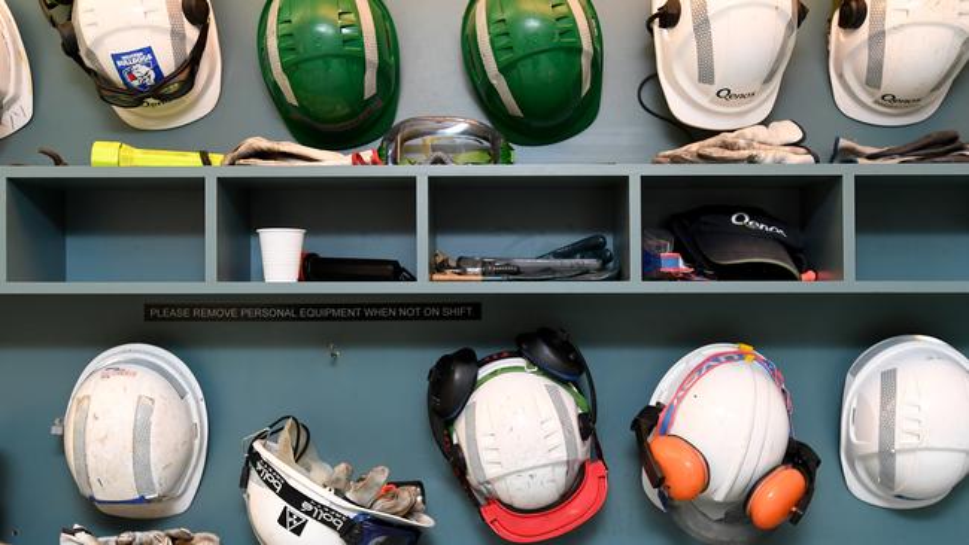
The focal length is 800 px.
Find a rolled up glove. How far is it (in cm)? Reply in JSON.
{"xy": [746, 146], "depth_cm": 120.8}
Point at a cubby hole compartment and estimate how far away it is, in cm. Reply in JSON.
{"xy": [321, 219], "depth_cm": 136.5}
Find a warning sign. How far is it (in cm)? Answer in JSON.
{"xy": [315, 311], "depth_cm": 136.4}
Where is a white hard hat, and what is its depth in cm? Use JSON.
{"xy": [136, 432], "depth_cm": 122.7}
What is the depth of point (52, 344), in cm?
137.1
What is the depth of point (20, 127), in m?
1.371
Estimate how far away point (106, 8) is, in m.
1.249
